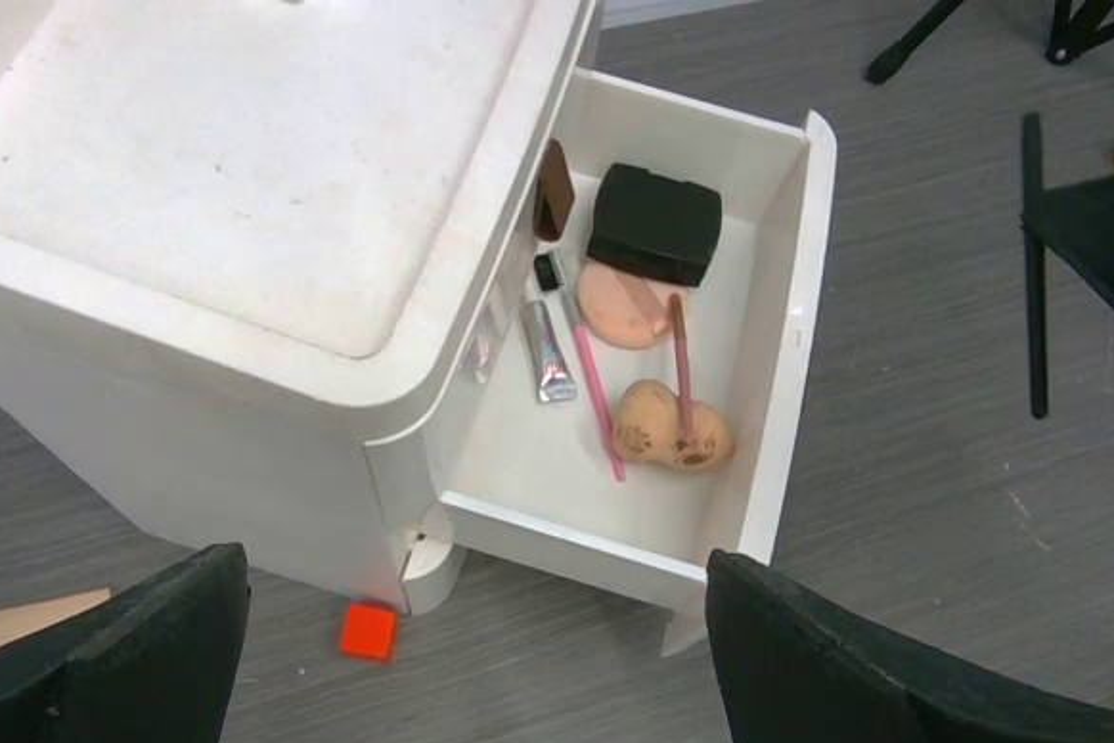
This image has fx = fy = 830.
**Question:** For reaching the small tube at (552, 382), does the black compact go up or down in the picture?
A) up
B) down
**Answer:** B

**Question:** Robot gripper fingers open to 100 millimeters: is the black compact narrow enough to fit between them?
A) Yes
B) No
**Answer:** A

